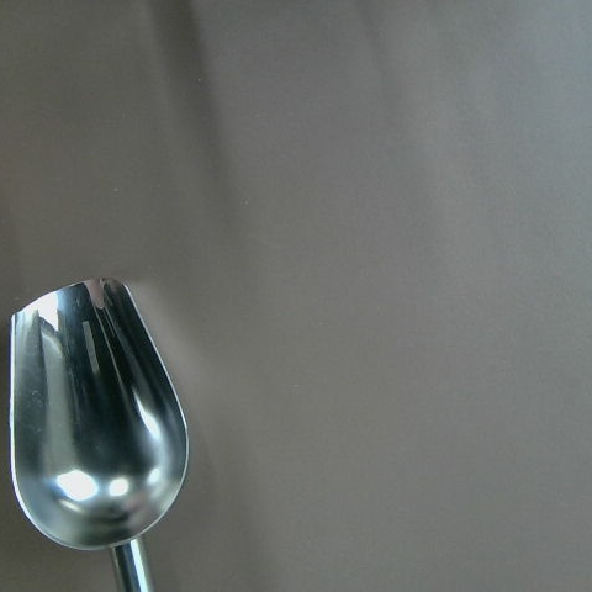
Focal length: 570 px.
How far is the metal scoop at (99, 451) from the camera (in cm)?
31.1
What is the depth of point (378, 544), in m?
0.341
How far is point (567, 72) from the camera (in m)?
0.345
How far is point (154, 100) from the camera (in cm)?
34.8
